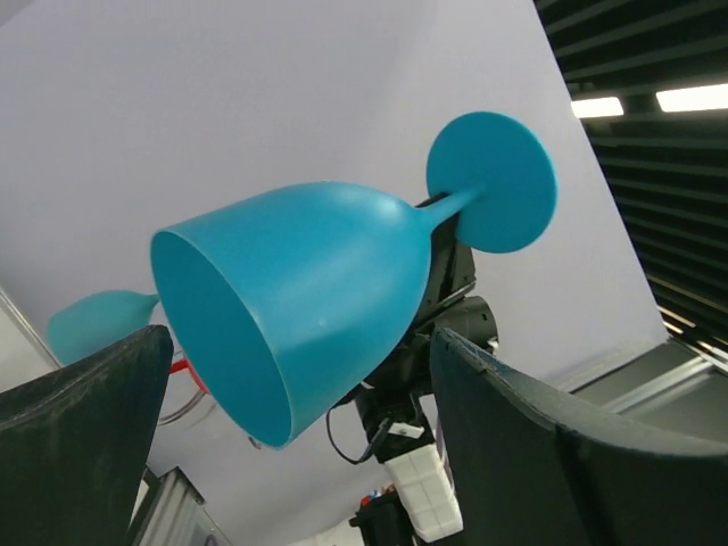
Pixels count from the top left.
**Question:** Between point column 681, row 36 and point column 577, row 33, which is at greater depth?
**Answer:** Point column 577, row 33

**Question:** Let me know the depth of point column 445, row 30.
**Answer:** 77.4 cm

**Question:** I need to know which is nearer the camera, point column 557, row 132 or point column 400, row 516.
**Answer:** Point column 400, row 516

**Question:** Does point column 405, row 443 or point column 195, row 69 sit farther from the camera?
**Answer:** Point column 195, row 69

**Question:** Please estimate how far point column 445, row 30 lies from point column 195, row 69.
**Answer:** 38.9 cm

